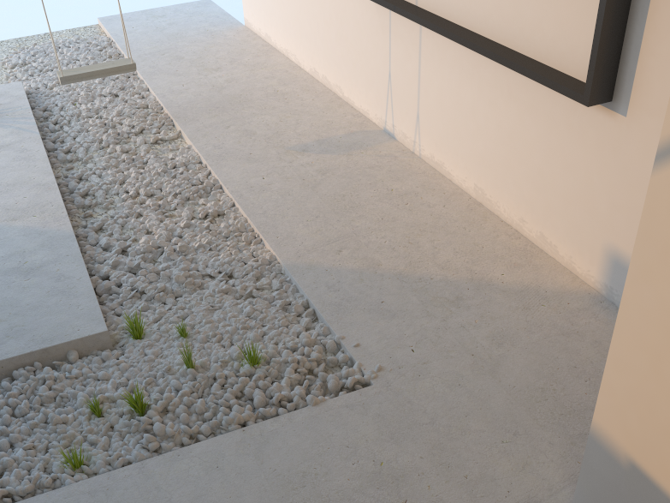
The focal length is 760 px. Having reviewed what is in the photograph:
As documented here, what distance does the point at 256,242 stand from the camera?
367cm

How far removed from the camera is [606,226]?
9.96 ft

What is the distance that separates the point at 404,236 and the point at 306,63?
7.93ft

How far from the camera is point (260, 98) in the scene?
5.25m

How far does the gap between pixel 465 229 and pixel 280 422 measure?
59.5 inches

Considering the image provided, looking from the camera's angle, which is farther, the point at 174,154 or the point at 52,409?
the point at 174,154

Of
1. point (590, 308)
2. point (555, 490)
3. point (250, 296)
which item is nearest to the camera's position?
point (555, 490)

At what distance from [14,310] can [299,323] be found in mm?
1198

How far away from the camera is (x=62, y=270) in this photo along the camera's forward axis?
11.1 feet

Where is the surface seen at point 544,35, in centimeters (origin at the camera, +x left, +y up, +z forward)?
(-81, 83, 311)

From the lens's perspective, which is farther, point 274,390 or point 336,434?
point 274,390

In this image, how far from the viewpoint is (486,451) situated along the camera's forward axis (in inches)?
95.3

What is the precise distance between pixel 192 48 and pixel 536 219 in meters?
3.77

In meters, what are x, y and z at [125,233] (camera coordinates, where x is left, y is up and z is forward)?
(1.07, 0.09, 3.86)

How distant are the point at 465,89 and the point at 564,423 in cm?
183

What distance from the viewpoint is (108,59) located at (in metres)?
6.21

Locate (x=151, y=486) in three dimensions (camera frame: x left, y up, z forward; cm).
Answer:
(59, -75, 234)

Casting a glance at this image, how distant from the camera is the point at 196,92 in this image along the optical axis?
17.7 feet

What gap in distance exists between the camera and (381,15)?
4.38 metres

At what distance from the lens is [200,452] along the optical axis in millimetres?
2459

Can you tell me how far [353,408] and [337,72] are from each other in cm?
303

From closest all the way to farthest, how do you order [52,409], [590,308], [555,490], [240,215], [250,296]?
[555,490], [52,409], [590,308], [250,296], [240,215]
